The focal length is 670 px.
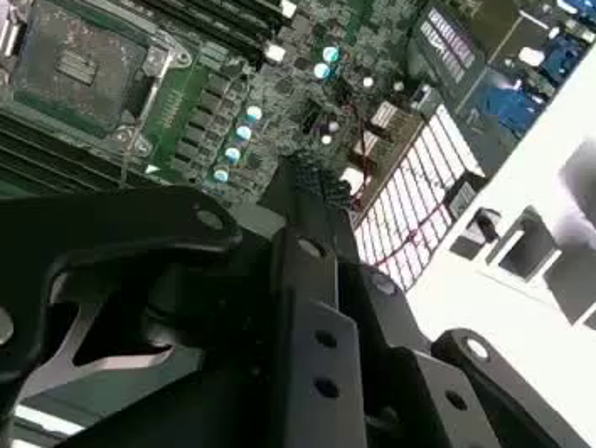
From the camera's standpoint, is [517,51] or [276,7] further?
[276,7]

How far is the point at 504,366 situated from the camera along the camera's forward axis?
116 millimetres

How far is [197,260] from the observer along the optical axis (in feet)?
0.353

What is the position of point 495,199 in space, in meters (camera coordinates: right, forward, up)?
(0.063, 0.217, 0.008)

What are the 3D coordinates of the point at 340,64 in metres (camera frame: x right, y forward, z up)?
(0.021, 0.345, 0.081)

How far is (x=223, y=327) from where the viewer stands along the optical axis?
0.109m

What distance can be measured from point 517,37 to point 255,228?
14.8cm

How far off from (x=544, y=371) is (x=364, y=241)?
0.749 feet

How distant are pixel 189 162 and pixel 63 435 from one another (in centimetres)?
16.2

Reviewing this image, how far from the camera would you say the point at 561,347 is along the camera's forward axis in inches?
18.50

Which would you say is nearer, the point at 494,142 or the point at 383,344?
the point at 383,344

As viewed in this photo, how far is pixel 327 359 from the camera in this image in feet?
0.286

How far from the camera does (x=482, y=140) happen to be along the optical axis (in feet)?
0.825

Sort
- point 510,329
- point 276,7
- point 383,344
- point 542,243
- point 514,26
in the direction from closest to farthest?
point 383,344, point 514,26, point 276,7, point 542,243, point 510,329

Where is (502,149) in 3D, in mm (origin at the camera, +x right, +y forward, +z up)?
(67, 224, 24)

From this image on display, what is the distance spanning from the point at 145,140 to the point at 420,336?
275mm

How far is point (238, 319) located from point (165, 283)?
0.043ft

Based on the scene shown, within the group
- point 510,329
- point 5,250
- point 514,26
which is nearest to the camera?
point 5,250

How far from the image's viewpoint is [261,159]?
1.216ft

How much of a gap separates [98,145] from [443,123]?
0.183 m

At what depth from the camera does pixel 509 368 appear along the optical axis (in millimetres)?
117

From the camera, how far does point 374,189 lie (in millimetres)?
345

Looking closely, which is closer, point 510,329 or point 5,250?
point 5,250
